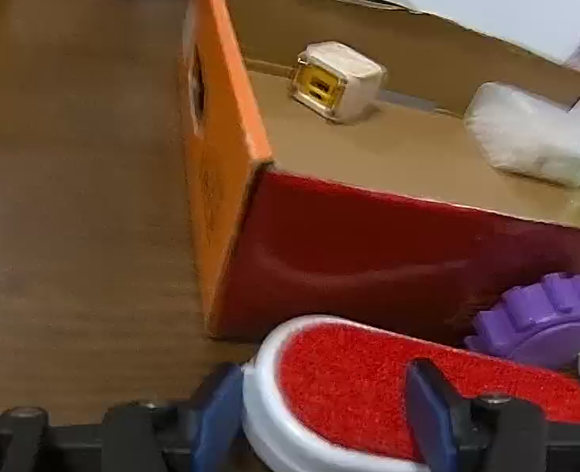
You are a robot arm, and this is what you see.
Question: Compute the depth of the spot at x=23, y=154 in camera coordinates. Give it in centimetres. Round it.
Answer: 24 cm

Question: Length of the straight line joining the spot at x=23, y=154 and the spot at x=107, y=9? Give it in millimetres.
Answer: 191 mm

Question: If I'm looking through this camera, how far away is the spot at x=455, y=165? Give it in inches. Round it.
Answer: 14 in

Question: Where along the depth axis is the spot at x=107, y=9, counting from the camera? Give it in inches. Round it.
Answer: 15 in

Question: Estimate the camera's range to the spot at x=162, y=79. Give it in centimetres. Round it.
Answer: 33 cm

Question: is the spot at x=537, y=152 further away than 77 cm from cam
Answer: no

